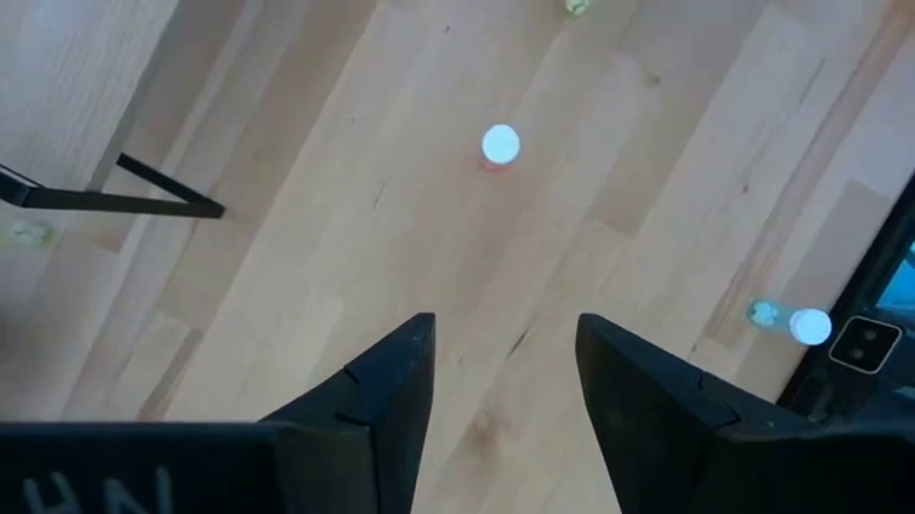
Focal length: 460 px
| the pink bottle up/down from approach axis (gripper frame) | 20 mm up |
